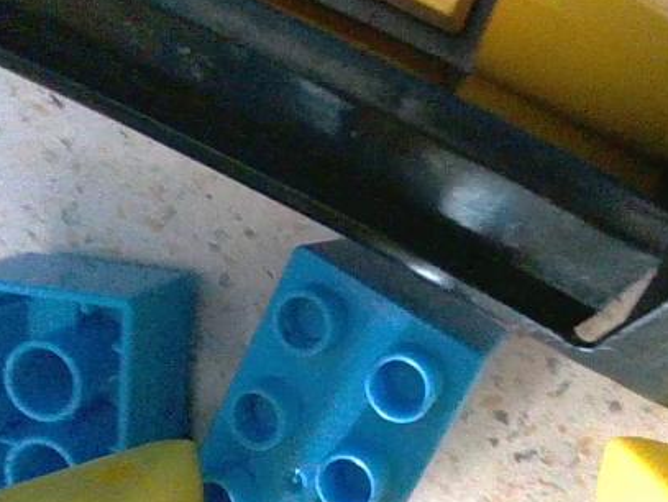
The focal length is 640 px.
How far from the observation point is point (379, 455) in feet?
0.315

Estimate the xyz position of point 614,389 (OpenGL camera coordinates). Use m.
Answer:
(0.047, -0.023, -0.104)

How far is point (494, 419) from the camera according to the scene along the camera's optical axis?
0.361 feet

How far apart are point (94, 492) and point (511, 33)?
3.00 inches

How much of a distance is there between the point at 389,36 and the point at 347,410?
5.8cm

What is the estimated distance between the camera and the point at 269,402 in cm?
9.5

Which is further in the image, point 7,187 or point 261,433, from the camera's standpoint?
point 7,187

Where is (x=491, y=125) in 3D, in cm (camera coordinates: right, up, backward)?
(1.5, 1.2, -5.9)

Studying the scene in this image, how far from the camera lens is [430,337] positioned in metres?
0.092

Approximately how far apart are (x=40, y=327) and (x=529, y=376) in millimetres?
83

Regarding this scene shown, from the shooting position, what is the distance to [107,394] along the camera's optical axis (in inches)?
4.53

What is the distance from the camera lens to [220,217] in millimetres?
115

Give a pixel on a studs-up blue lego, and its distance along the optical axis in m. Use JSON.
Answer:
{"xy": [338, 432], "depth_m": 0.098}

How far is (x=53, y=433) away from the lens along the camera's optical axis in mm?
108

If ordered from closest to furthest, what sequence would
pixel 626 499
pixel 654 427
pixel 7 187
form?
pixel 626 499
pixel 654 427
pixel 7 187

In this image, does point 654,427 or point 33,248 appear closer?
point 654,427

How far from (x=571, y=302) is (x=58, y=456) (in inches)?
3.49

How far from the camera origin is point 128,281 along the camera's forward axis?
0.109 metres
